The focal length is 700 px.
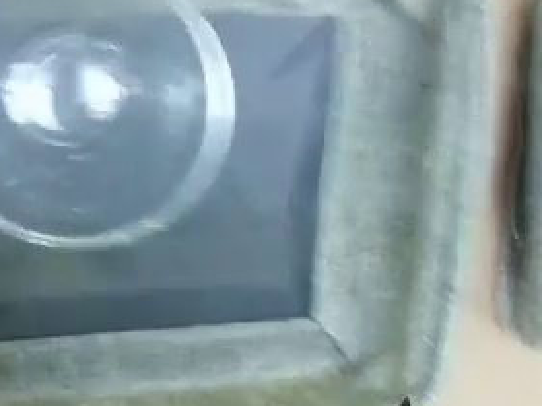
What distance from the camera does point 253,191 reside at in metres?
0.34

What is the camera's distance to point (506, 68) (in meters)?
0.38

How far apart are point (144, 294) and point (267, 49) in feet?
0.43

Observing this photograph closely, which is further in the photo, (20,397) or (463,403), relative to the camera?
(463,403)

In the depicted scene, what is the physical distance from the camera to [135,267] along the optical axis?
33.5 cm

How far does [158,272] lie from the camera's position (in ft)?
1.11

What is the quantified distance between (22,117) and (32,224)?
0.05 meters

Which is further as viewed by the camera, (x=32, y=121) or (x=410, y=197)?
(x=410, y=197)

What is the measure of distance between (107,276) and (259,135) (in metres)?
0.10

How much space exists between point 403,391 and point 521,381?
14.8cm

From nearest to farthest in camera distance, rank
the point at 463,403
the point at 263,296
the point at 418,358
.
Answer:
the point at 418,358 < the point at 263,296 < the point at 463,403

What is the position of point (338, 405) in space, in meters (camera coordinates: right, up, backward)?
(0.036, -0.099, -0.340)

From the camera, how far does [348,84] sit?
1.121 feet

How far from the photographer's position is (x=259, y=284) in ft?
1.17

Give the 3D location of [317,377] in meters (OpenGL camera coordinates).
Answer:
(0.026, -0.092, -0.367)

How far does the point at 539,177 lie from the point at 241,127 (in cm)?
16.2

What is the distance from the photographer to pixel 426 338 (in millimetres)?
322

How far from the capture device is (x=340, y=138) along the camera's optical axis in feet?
1.14

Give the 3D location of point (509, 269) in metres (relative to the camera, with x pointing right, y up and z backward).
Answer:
(0.142, -0.037, -0.402)

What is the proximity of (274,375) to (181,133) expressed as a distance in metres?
0.14

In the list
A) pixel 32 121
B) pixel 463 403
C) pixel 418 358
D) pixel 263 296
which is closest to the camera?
pixel 32 121

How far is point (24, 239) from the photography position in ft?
1.03
